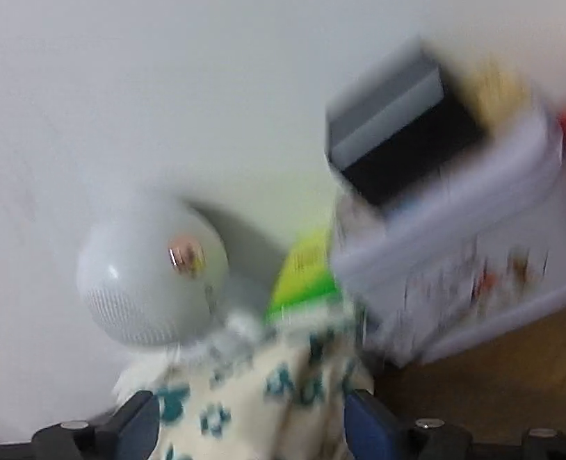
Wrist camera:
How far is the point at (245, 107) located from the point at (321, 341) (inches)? Approx. 4.6 in
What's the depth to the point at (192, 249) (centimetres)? Approx. 23.6 cm
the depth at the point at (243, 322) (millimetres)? Approx. 250 mm
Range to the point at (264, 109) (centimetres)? Approx. 23.7 cm
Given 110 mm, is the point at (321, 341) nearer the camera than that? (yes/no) No
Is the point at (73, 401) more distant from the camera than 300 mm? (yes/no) Yes
